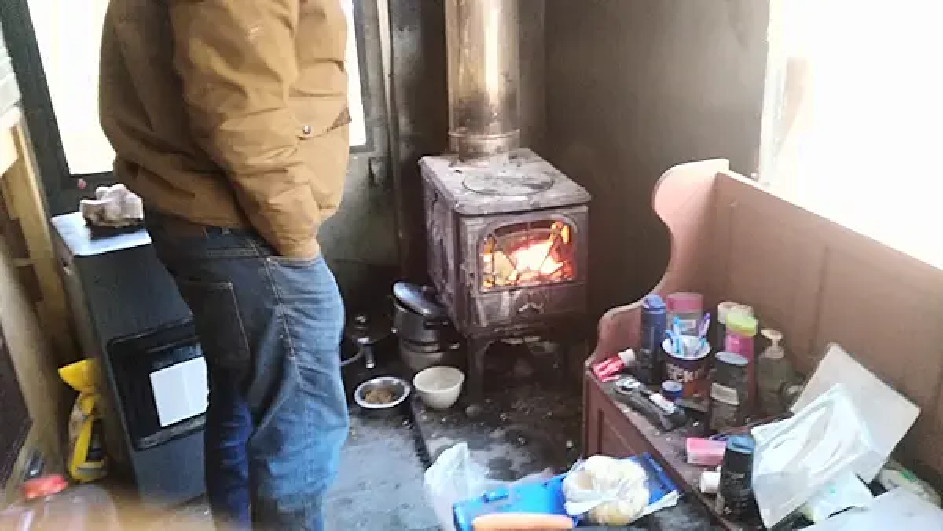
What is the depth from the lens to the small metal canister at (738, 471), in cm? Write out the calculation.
Edge pixels: (736, 434), (735, 520)
Actual span across the line of sight ≈ 13.4 cm
Apparent span = √((736 - 735)² + (520 - 434)²) = 86 px
Focal length ≈ 790 px
Depth = focal length · actual span / apparent span = 790 · 13.4 / 86 = 123.1 cm
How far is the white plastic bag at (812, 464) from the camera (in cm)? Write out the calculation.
Edge pixels: (751, 484), (865, 422)
Actual span across the line of sight ≈ 20.0 cm
Apparent span = √((865 - 751)² + (484 - 422)²) = 130 px
Depth = focal length · actual span / apparent span = 790 · 20.0 / 130 = 121.5 cm
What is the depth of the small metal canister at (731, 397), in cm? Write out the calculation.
Edge pixels: (729, 352), (727, 432)
Actual span across the line of sight ≈ 14.7 cm
Apparent span = √((729 - 727)² + (432 - 352)²) = 80 px
Depth = focal length · actual span / apparent span = 790 · 14.7 / 80 = 145.2 cm
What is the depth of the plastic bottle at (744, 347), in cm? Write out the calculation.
Edge pixels: (752, 309), (749, 399)
Actual span across the line of sight ≈ 17.1 cm
Apparent span = √((752 - 749)² + (399 - 309)²) = 90 px
Depth = focal length · actual span / apparent span = 790 · 17.1 / 90 = 150.1 cm
